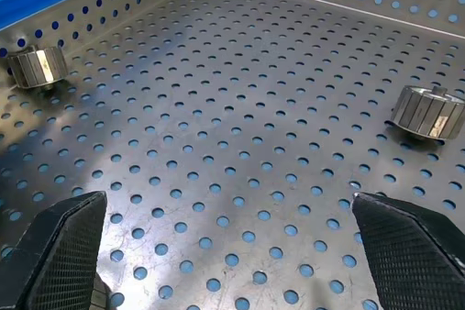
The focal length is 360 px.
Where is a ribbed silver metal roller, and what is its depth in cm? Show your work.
Position in the image: (433, 113)
Edge pixels: (419, 135), (442, 88)
Size in the image = sqrt((442 - 419)^2 + (135 - 88)^2) = 52 px
True size: about 3.3 cm
Distance = focal length * true size / size in the image = 360 * 3.3 / 52 = 22.8 cm
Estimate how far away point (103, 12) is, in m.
0.299
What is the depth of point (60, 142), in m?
0.223
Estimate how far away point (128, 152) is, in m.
0.215
